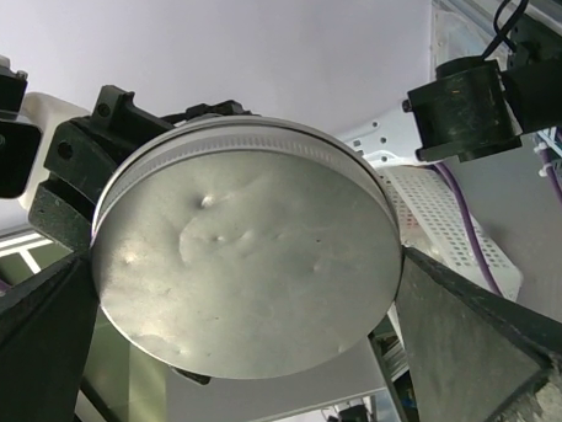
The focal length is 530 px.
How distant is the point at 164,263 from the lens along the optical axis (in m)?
0.13

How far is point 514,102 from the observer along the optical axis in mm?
475

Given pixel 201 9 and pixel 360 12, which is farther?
pixel 360 12

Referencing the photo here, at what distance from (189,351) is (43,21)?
0.64 meters

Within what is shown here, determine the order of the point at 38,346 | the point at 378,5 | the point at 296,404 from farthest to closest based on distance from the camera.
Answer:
the point at 296,404 > the point at 378,5 > the point at 38,346

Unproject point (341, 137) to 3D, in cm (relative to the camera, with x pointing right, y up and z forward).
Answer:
(6.1, 7.6, 54.9)

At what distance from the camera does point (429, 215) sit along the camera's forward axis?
779mm

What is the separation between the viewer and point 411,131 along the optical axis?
0.49 m

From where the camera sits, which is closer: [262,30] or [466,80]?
[466,80]

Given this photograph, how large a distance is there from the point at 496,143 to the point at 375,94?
40.3cm

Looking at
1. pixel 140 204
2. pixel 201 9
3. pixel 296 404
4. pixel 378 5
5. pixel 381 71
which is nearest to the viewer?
pixel 140 204

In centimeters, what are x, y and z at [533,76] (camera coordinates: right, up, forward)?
(22.2, 11.9, 47.6)

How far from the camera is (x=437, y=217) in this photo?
2.543 feet

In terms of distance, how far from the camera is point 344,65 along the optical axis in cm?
79.1

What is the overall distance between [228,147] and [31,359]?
5.6cm

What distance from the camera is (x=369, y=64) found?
0.80 metres

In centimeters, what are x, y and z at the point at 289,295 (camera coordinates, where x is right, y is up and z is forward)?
(0.2, -2.1, 13.4)

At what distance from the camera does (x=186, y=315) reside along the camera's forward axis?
13.5cm

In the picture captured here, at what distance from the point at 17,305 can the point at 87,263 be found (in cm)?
3.1

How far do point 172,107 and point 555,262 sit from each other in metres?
0.54

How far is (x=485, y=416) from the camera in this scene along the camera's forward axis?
8.6 centimetres

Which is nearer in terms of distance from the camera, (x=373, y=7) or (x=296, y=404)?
(x=373, y=7)

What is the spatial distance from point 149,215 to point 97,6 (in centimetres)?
62.6
